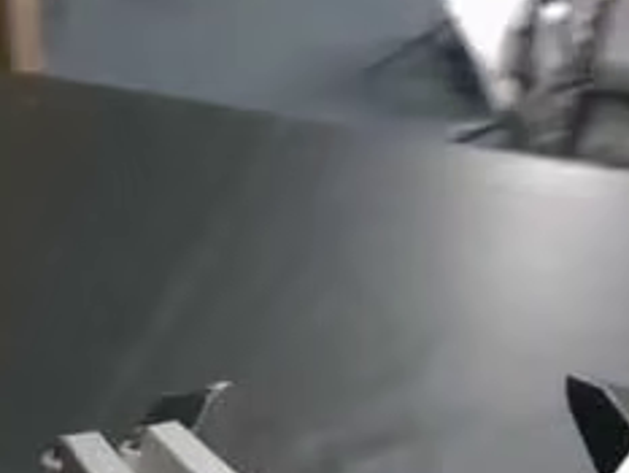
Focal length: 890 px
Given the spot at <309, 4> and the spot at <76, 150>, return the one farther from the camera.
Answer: spot at <309, 4>
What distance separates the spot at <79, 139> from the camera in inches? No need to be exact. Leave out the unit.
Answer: 22
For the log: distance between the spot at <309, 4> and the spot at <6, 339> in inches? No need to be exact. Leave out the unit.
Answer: 162
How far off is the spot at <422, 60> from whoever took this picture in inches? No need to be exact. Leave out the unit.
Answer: 144
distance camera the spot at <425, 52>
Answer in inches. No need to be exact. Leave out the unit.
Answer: 147
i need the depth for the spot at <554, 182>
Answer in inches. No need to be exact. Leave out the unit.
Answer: 23
